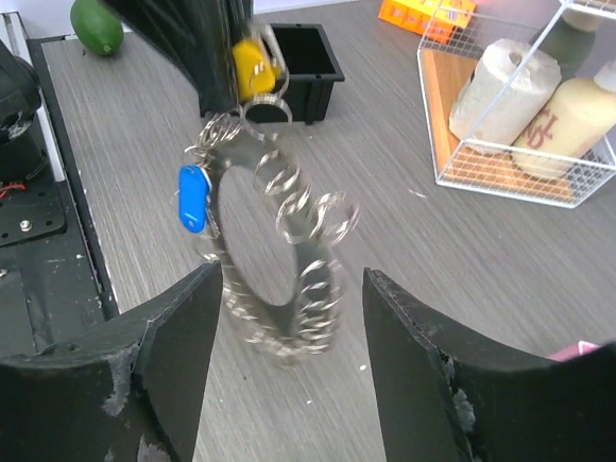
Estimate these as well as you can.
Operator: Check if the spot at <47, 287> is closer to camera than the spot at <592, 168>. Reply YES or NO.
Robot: YES
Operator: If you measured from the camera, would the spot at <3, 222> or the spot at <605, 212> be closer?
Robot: The spot at <3, 222> is nearer the lens.
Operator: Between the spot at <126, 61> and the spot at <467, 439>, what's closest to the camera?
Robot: The spot at <467, 439> is the nearer one.
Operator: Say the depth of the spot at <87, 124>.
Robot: Roughly 0.505 m.
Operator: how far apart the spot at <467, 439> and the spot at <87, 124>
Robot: Roughly 0.557 m in a straight line.
